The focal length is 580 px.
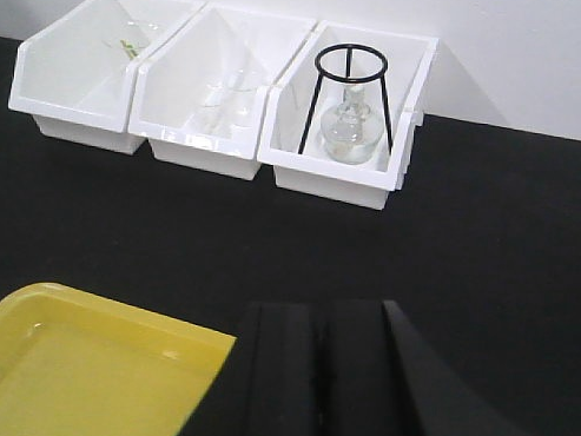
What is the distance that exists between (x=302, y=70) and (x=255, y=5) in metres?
0.166

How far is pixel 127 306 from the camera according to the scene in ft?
1.751

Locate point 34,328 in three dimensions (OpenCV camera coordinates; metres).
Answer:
(-0.232, 0.100, 0.552)

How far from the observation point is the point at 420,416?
0.256 feet

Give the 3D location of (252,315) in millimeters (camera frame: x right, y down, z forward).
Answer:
(-7, 18, 109)

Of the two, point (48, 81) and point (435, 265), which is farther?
point (48, 81)

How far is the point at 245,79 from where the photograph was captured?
837 millimetres

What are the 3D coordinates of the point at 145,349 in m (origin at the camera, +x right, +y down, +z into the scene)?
(-0.128, 0.116, 0.532)

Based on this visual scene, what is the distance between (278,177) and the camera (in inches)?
26.80

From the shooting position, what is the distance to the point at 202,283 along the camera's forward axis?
591mm

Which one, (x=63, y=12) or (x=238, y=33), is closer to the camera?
(x=238, y=33)

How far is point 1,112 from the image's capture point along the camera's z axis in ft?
2.684

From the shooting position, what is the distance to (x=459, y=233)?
0.636m

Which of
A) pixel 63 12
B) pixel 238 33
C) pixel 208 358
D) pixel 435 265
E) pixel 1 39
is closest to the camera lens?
pixel 208 358

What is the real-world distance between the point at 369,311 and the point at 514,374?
1.506ft

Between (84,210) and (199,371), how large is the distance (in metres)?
0.262

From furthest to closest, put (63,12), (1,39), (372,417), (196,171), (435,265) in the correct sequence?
(1,39)
(63,12)
(196,171)
(435,265)
(372,417)

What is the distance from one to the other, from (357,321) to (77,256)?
1.856 ft

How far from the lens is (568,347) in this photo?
20.93 inches

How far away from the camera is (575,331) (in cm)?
54.4

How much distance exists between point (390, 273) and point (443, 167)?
0.193m

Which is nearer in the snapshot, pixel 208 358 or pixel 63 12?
pixel 208 358

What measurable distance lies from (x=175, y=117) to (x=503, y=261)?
43.3 centimetres
